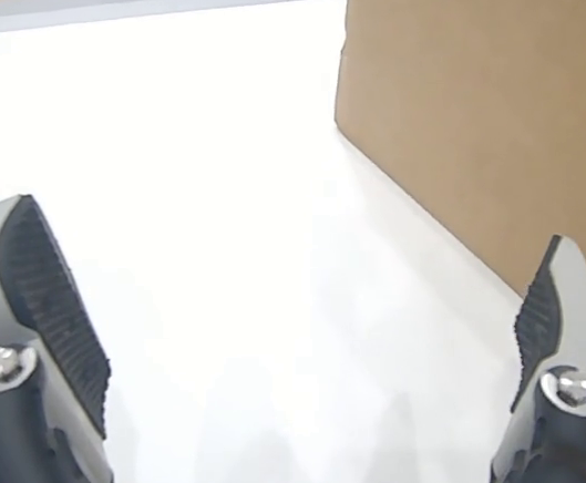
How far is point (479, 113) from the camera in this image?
22.2cm

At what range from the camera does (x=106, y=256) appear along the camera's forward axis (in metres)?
0.258

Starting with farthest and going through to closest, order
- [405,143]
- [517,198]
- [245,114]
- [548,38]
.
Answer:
[245,114], [405,143], [517,198], [548,38]

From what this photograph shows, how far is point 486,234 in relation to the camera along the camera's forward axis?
25.2 cm

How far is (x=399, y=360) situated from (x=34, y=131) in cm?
25.5

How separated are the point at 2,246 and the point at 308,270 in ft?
0.572

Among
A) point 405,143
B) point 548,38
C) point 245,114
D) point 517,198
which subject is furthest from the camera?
point 245,114

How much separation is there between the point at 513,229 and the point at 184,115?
20.8 cm

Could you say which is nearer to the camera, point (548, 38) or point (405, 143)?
point (548, 38)

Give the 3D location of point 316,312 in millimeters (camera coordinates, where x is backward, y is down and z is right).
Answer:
(-241, 32, 11)

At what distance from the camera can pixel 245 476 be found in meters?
0.194

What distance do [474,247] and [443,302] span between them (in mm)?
37

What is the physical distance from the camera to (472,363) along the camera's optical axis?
0.738 feet

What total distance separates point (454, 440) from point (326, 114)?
0.210 metres

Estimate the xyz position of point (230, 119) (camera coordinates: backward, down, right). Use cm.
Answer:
(-33.2, -7.8, -3.9)

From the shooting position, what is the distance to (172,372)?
0.721 feet

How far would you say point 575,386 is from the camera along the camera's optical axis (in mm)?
86

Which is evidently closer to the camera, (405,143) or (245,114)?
(405,143)

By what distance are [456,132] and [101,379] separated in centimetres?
18.7

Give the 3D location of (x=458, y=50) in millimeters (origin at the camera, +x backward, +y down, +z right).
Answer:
(-215, -79, 68)

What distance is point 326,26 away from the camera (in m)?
0.415

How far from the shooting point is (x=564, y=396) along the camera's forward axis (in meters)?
0.085
